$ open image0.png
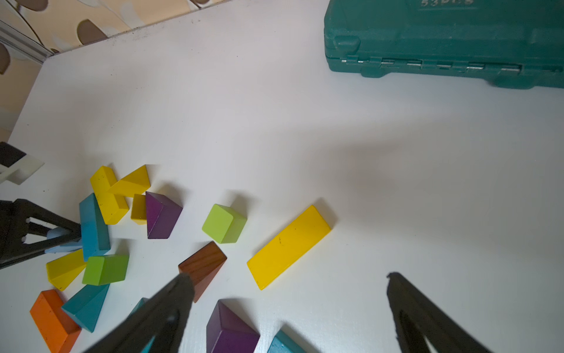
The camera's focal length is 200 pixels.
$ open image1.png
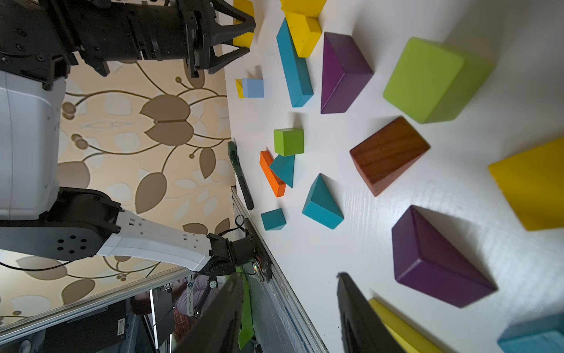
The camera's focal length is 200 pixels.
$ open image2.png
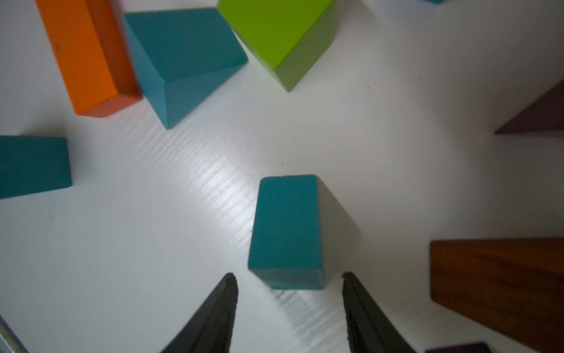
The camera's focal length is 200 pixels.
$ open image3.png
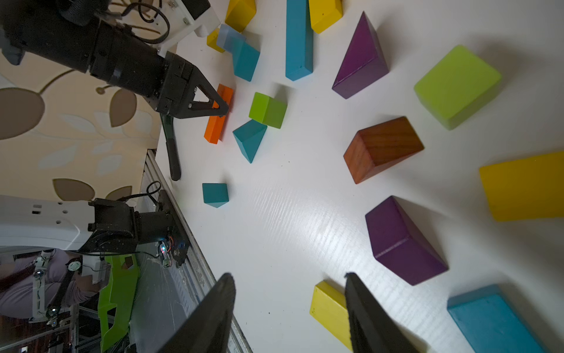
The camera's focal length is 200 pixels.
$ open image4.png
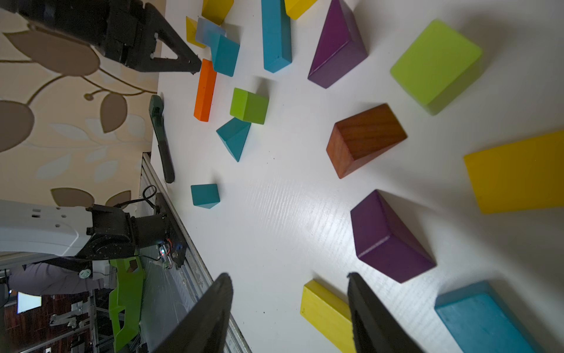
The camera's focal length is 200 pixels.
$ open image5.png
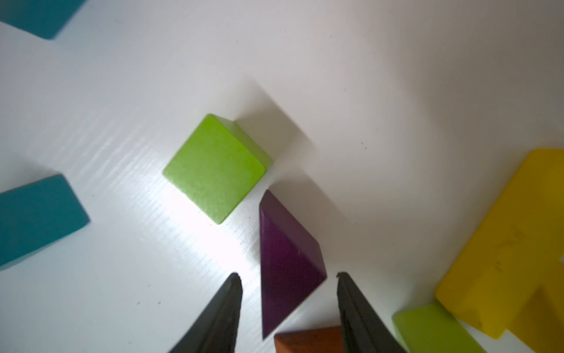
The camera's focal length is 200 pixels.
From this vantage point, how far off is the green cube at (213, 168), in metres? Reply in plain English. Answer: The camera sees the green cube at (213, 168) at a depth of 0.077 metres.
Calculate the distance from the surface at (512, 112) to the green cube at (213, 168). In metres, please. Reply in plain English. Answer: A straight line from the surface at (512, 112) to the green cube at (213, 168) would be 0.155 metres long.
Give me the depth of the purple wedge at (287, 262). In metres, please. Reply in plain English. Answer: From where the picture was taken, the purple wedge at (287, 262) is about 0.084 metres away.
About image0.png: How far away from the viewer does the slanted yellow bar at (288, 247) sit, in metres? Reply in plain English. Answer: Measured from the camera, the slanted yellow bar at (288, 247) is 0.199 metres away.
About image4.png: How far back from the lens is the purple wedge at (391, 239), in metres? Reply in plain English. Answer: The distance between the lens and the purple wedge at (391, 239) is 0.116 metres.
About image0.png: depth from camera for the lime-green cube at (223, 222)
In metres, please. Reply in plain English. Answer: From the lens, the lime-green cube at (223, 222) is about 0.210 metres away.
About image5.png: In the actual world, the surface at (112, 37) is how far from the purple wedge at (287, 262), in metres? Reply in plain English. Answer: distance from the surface at (112, 37) to the purple wedge at (287, 262) is roughly 0.128 metres
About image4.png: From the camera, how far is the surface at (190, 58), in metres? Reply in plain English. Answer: From the lens, the surface at (190, 58) is about 0.277 metres away.
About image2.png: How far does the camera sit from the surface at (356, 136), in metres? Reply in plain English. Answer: The surface at (356, 136) sits 0.096 metres from the camera.
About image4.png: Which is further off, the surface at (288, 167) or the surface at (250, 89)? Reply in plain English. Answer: Given the surface at (288, 167) and the surface at (250, 89), the farther one from the lens is the surface at (250, 89).
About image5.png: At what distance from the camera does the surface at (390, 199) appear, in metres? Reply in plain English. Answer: The estimated depth of the surface at (390, 199) from the camera is 0.111 metres.
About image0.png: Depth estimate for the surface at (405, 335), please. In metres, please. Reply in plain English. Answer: Measured from the camera, the surface at (405, 335) is 0.083 metres away.
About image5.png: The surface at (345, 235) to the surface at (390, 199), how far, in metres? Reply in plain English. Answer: The surface at (390, 199) lies at a distance from the surface at (345, 235) of about 0.031 metres.
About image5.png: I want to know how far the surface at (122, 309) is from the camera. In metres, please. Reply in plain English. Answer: Along the camera's viewing axis, the surface at (122, 309) is 0.116 metres out.
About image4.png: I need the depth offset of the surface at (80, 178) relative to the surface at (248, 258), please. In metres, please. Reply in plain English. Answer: Relative to the camera, the surface at (80, 178) is deeper than the surface at (248, 258) by 0.334 metres.
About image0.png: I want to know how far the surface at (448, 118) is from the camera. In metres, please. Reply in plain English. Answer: Measured from the camera, the surface at (448, 118) is 0.204 metres away.
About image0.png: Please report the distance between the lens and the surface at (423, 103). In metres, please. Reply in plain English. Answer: As far as I can tell, the surface at (423, 103) is 0.215 metres from the camera.
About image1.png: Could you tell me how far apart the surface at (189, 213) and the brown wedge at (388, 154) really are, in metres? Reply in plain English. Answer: The direct distance between the surface at (189, 213) and the brown wedge at (388, 154) works out to 0.816 metres.
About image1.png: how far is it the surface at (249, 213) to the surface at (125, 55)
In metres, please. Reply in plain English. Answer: The estimated distance from the surface at (125, 55) to the surface at (249, 213) is 0.441 metres.
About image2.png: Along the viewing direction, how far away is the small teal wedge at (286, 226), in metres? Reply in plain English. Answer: The small teal wedge at (286, 226) appears at a camera distance of 0.087 metres.
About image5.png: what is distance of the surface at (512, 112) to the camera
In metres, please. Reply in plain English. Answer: The estimated depth of the surface at (512, 112) from the camera is 0.106 metres.
